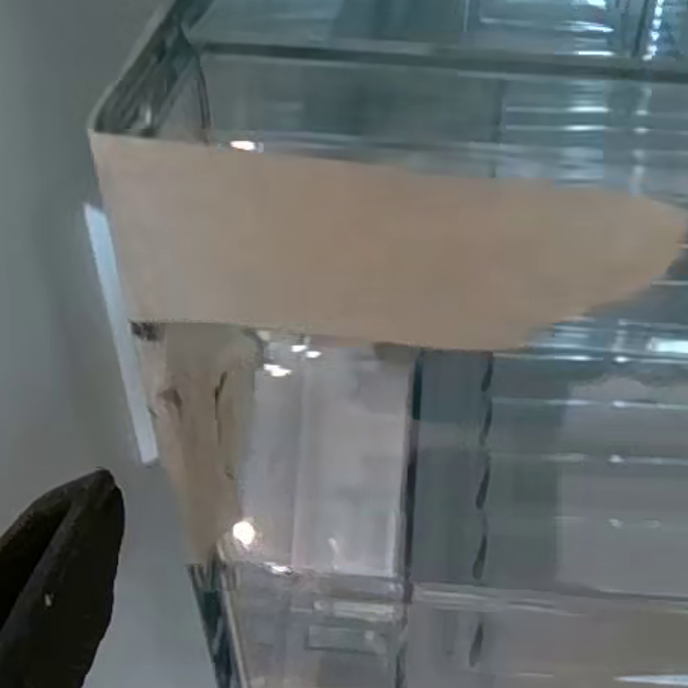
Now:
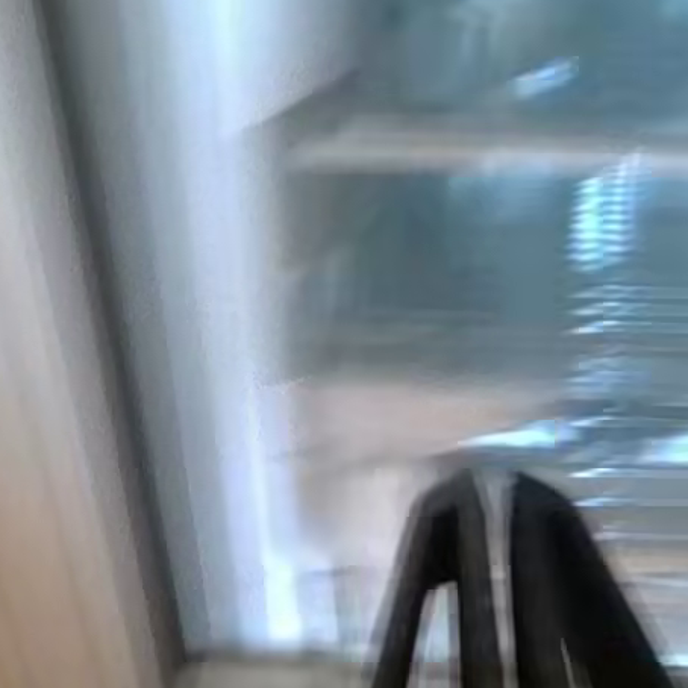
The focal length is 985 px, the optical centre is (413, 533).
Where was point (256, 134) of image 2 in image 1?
out of view
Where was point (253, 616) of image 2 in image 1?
out of view
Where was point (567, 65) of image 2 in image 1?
out of view
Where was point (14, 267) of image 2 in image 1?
out of view
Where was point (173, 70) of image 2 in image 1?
out of view
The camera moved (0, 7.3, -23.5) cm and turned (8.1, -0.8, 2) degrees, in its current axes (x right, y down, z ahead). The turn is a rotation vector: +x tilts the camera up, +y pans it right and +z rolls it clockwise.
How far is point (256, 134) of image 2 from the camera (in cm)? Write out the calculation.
In image 1: out of view, so can't triangulate
Estimated depth: about 32.8 cm
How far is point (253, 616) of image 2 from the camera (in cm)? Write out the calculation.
In image 1: out of view, so can't triangulate
Estimated depth: about 42.4 cm
